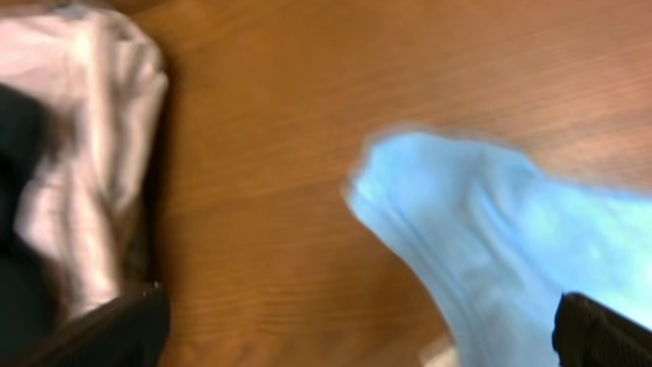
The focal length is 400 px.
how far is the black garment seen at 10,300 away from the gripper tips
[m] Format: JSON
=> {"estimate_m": 0.179}
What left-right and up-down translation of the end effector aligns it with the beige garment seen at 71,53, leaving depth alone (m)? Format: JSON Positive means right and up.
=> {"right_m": -0.176, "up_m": 0.027}
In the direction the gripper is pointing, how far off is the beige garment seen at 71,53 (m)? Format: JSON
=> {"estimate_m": 0.173}
